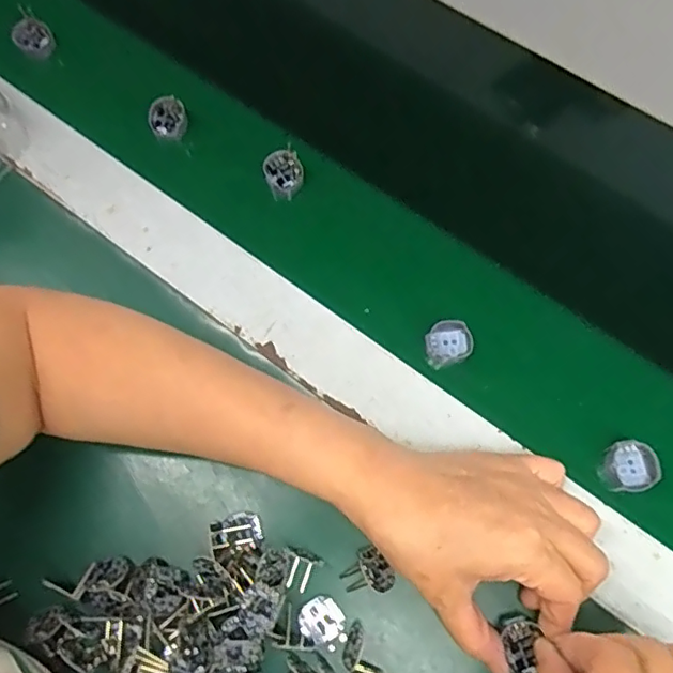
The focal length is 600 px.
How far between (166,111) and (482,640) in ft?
1.300

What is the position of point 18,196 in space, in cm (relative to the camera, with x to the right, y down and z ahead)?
(-22.4, -9.9, 41.9)

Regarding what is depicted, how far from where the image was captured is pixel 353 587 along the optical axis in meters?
0.339

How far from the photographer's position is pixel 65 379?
30.4 cm

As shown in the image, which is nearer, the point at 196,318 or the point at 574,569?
the point at 574,569

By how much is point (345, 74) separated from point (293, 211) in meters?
0.683

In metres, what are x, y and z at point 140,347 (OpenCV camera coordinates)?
(-0.106, 0.006, 0.320)

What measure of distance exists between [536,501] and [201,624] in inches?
7.58

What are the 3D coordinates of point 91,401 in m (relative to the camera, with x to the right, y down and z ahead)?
(-0.128, 0.034, 0.308)

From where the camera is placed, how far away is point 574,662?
28.4 cm

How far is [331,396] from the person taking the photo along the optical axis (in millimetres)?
371

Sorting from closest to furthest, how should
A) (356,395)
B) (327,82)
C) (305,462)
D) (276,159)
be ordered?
(305,462), (356,395), (276,159), (327,82)

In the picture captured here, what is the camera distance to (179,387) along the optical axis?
1.019 ft

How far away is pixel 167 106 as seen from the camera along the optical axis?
43.5 cm

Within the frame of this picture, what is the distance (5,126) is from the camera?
408 mm

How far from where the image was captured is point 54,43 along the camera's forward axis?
0.474 meters

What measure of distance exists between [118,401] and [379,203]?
0.749ft

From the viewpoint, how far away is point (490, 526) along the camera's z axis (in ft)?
0.940

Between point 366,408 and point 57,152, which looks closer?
point 366,408

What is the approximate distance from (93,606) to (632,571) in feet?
0.985

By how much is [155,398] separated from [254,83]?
891mm

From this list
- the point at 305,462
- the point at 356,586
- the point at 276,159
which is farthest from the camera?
the point at 276,159

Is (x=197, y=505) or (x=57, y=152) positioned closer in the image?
(x=197, y=505)
